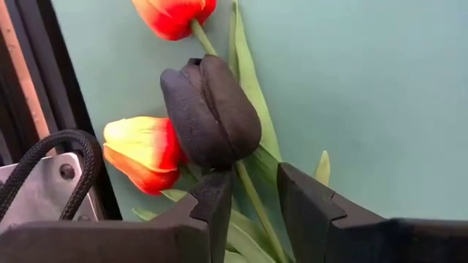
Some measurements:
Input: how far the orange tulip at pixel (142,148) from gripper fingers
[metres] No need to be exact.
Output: Approximately 0.05 m
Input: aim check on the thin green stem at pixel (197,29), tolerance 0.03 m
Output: No
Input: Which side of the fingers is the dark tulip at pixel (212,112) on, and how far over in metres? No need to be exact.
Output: 0.02 m left
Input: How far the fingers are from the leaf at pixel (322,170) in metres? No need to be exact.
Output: Approximately 0.03 m
